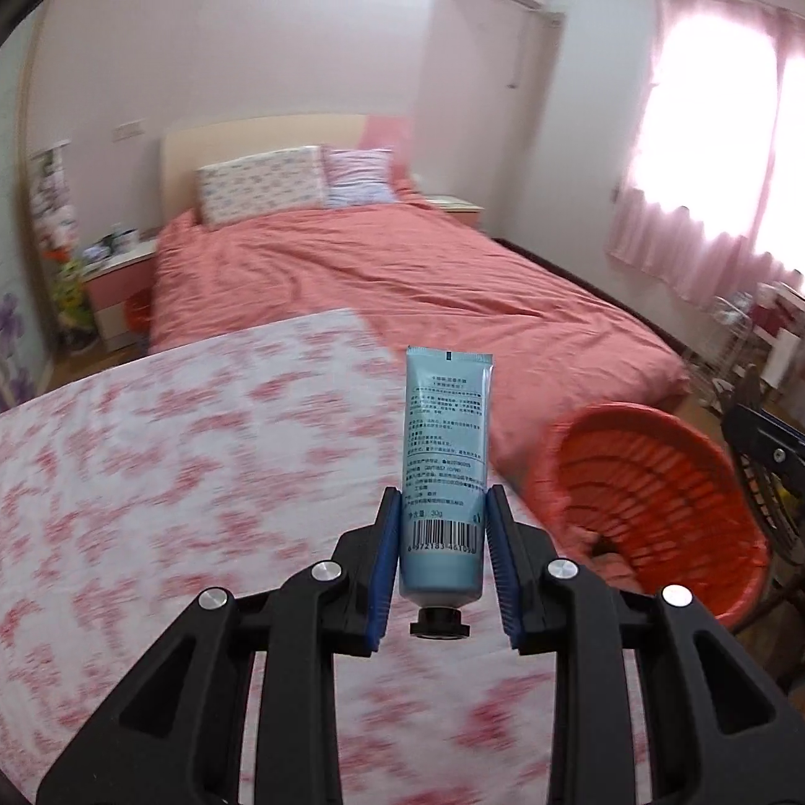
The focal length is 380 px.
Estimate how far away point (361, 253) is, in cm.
133.4
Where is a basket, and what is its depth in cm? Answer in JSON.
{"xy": [627, 474], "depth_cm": 45.4}
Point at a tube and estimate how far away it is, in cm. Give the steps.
Position in the image: (445, 451)
Edges: (403, 492), (484, 495)
Size in pixels = sqrt((484 - 403)^2 + (495 - 492)^2) = 81 px
Actual size: about 2.5 cm
Depth = focal length * actual size / size in pixels = 380 * 2.5 / 81 = 11.7 cm
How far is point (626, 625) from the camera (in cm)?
6.3
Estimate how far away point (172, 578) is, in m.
0.18
